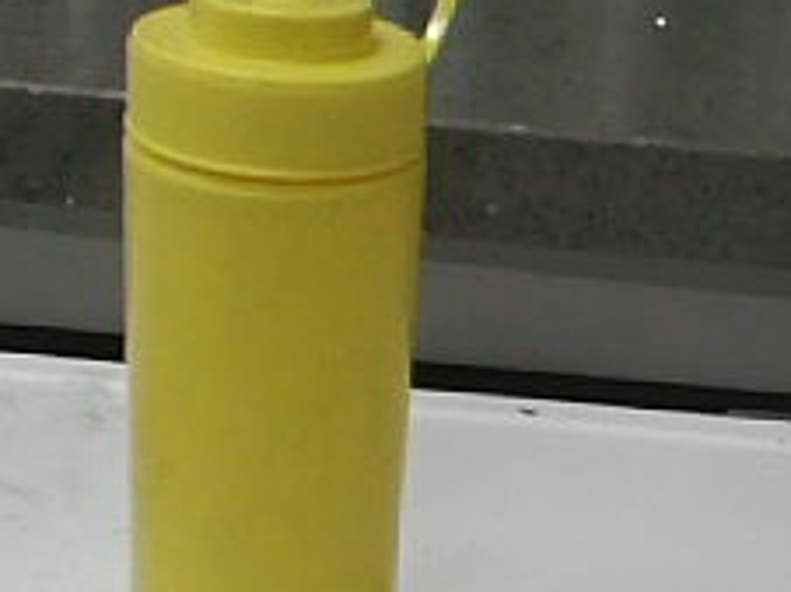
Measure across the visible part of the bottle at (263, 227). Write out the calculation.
Actual span: about 6.2 cm
Opposite edges: (124, 208), (419, 249)
Apparent span = sqrt((419 - 124)^2 + (249 - 208)^2) = 298 px
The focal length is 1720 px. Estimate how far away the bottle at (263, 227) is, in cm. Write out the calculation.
Distance = focal length * actual span / apparent span = 1720 * 6.2 / 298 = 35.8 cm
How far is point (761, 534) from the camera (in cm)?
52.5
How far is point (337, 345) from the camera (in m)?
0.357
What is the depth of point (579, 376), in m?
0.600
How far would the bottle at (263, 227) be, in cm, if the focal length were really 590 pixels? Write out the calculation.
Distance = focal length * actual span / apparent span = 590 * 6.2 / 298 = 12.3 cm
